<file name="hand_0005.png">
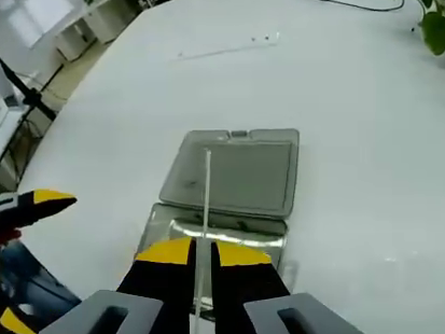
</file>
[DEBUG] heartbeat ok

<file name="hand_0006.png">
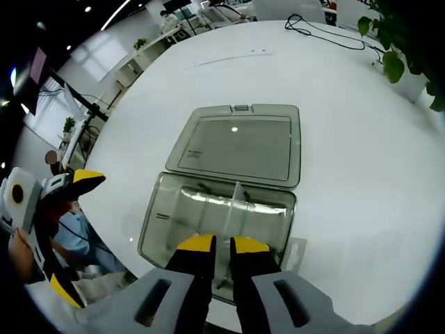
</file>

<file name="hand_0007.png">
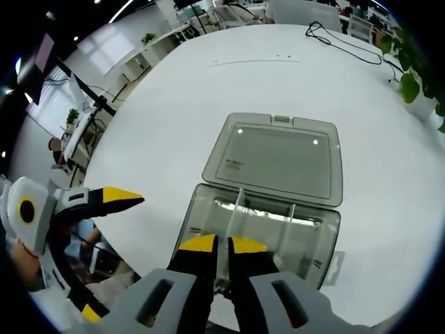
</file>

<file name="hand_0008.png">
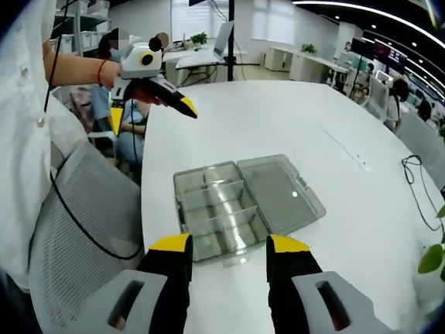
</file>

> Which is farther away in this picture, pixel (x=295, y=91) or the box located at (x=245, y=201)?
Pixel (x=295, y=91).
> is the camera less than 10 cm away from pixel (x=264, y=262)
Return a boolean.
False
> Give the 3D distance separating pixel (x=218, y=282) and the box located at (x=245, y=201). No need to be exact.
14 cm.
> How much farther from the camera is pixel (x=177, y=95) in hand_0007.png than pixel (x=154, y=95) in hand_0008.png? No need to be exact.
6 cm.
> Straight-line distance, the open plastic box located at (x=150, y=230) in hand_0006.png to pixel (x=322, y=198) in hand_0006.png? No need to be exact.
21 cm.
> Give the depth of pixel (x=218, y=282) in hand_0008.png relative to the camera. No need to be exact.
20 cm.
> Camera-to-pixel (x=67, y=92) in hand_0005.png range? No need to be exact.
275 cm.
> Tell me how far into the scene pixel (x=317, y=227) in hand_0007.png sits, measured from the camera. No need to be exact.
14 cm.
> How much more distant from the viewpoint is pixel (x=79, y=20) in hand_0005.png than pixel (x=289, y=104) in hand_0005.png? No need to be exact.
286 cm.
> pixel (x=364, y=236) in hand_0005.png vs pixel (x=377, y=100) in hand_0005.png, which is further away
Pixel (x=377, y=100) in hand_0005.png.
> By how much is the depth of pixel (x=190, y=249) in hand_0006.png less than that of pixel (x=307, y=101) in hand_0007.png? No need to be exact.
13 cm.
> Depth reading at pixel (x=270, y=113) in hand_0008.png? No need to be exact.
54 cm.
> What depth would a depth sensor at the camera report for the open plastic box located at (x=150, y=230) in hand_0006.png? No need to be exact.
16 cm.
